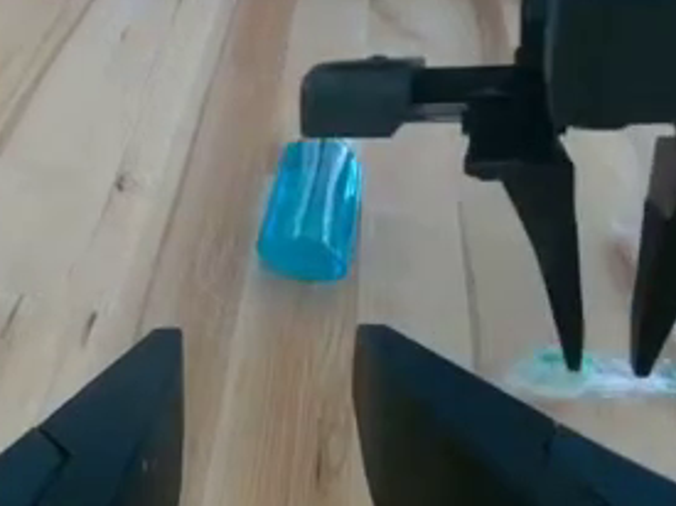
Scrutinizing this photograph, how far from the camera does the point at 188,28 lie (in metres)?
0.423

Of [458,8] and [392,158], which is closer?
[392,158]

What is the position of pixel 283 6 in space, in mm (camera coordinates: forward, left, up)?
(466, 33, 146)

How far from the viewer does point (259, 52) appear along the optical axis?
0.421 metres

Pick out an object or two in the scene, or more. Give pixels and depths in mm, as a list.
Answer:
- blue tube (310, 212): 312 mm

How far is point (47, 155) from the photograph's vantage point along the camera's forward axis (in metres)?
0.322

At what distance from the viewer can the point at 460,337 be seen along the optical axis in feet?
1.019

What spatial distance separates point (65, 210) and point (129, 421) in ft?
0.811

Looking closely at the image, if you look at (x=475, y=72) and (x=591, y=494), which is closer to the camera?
(x=591, y=494)

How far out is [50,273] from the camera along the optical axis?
0.912 feet

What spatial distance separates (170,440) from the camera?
85mm

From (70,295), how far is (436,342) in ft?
0.443

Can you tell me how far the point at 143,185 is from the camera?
1.065 feet

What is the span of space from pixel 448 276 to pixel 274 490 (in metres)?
0.126

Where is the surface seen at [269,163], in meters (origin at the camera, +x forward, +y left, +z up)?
(0.357, 0.032, 0.040)

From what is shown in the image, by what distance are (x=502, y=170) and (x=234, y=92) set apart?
0.625ft

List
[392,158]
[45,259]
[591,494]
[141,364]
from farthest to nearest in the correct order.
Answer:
[392,158], [45,259], [141,364], [591,494]

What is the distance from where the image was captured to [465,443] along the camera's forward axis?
0.076 m
